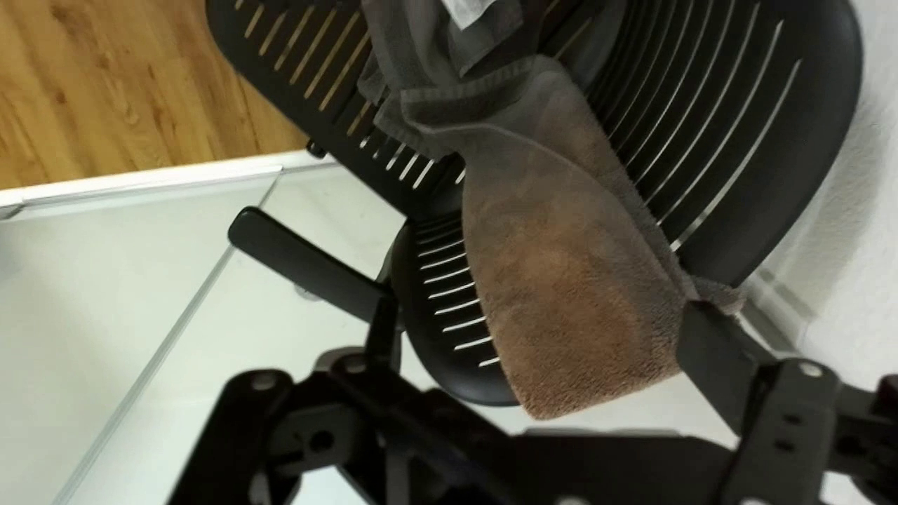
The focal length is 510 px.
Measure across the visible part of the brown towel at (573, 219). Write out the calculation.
Physical size ≈ 18.8 cm
Opposite edges: (468, 261), (637, 194)
Size in the image = √((637 - 468)² + (261 - 194)²) = 182 px
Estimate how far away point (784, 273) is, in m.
0.609
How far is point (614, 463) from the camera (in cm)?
8.9
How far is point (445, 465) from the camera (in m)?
0.083
